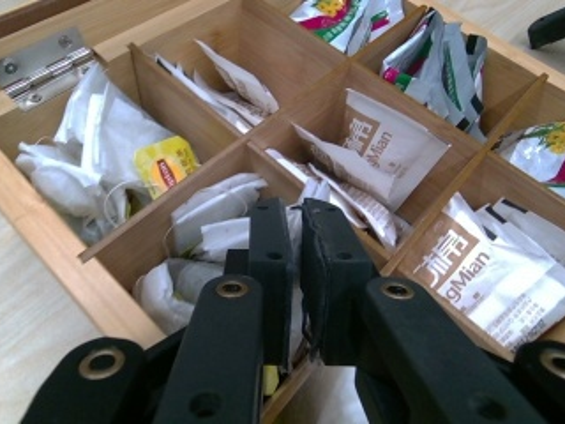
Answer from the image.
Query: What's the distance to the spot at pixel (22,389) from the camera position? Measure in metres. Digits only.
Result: 0.156
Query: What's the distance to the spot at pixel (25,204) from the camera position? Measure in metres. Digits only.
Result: 0.120
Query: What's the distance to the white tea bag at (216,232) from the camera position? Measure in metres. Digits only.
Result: 0.130
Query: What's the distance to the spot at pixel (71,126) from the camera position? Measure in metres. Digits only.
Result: 0.136
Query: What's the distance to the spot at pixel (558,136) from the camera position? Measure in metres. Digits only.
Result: 0.184
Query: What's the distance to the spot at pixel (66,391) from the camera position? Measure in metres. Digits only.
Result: 0.050
